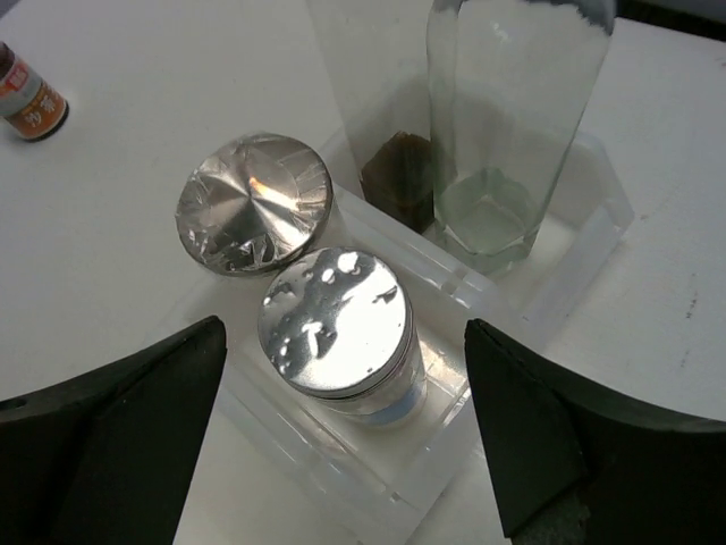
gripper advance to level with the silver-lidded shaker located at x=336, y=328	0.6 centimetres
